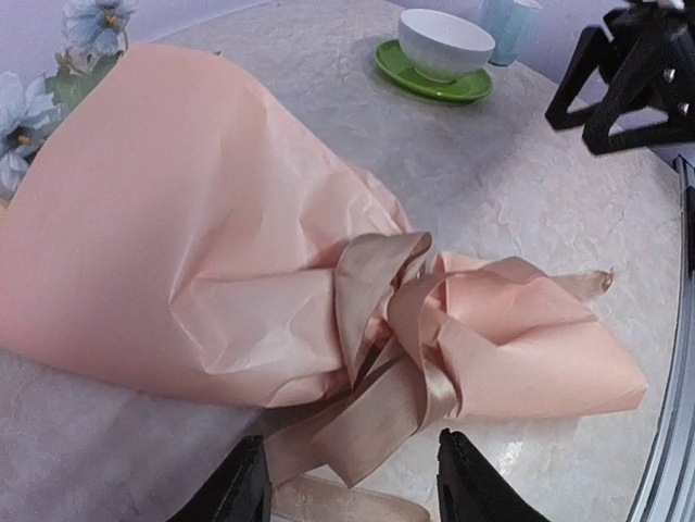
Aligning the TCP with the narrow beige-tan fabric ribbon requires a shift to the right.
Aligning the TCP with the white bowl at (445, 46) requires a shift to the right.
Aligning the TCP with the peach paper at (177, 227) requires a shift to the left.
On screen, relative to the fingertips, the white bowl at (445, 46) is higher.
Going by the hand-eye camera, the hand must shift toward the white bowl up.
